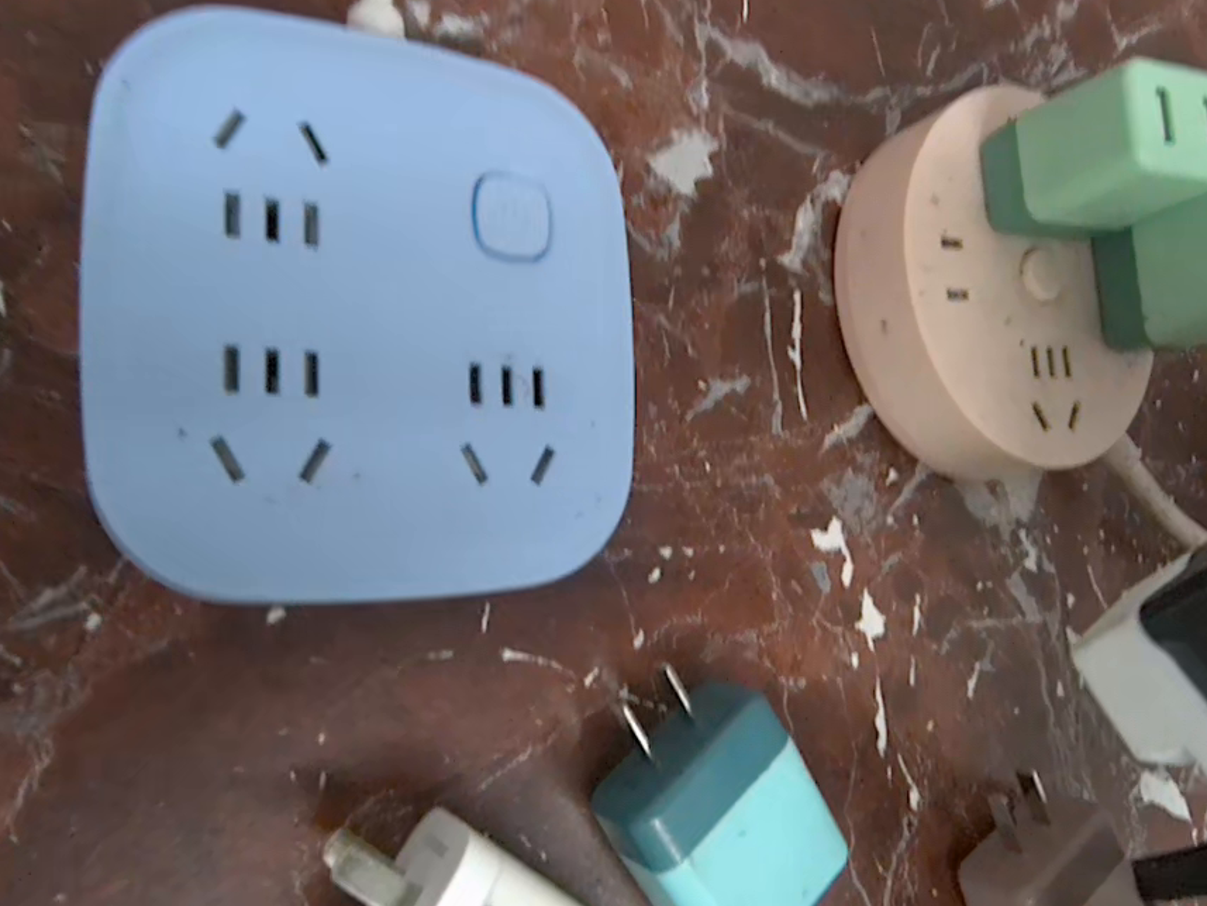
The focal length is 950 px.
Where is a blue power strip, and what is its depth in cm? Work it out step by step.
Location: (355, 303)
Opposite edges: (357, 30), (357, 602)
Size in pixels = 602 - 30 = 572 px
Real size ~ 9.8 cm
Distance from the camera = focal length * real size / size in pixels = 950 * 9.8 / 572 = 16.3 cm
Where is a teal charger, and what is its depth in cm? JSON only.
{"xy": [721, 829], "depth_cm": 19.9}
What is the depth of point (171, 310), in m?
0.16
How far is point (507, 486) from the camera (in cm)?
18.0
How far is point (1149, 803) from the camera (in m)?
0.31
